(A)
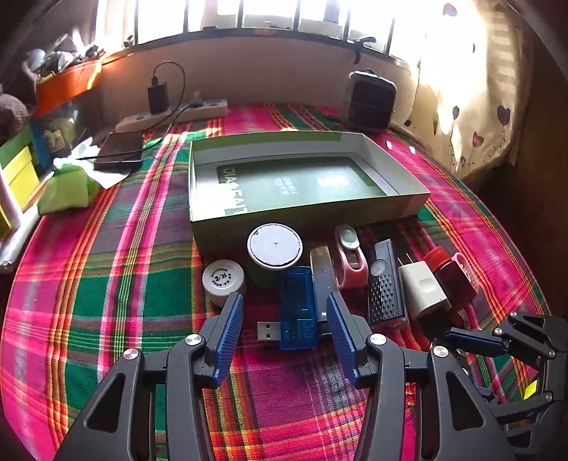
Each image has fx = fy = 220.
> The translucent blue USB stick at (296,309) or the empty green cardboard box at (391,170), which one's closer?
the translucent blue USB stick
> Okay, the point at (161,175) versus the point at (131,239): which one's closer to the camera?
the point at (131,239)
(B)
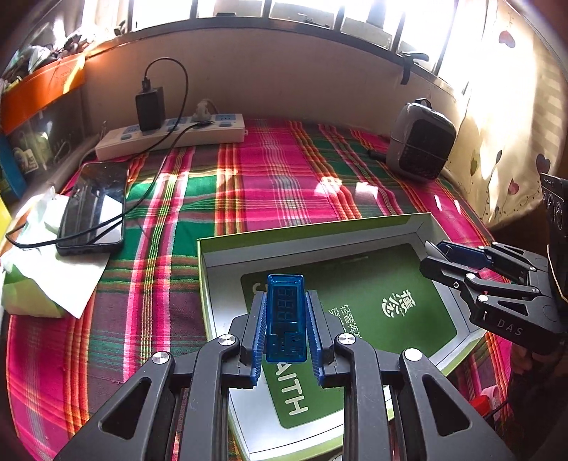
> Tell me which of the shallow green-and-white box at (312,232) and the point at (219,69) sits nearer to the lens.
the shallow green-and-white box at (312,232)
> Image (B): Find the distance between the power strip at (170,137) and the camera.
27.0 centimeters
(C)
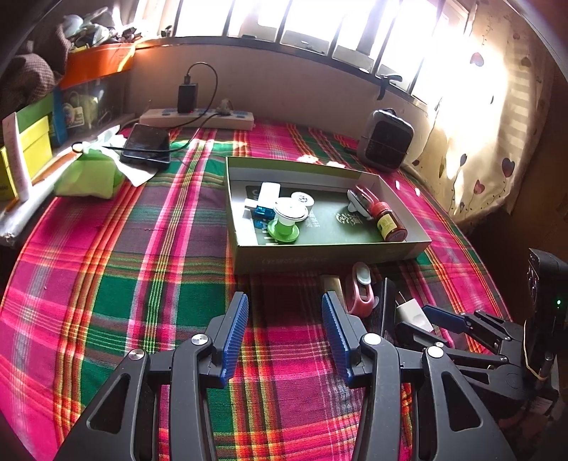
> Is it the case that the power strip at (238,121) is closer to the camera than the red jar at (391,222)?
nope
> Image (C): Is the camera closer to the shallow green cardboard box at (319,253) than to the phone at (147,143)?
yep
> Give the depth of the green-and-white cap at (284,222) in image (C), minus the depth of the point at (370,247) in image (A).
4.4 centimeters
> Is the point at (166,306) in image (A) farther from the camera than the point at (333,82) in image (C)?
nope
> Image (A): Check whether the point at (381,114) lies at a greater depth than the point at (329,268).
yep
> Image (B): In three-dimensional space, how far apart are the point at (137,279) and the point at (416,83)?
63.0 centimeters
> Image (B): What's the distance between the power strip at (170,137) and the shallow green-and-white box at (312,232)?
26.1 centimeters
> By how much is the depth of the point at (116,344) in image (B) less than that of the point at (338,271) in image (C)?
9.5 centimeters
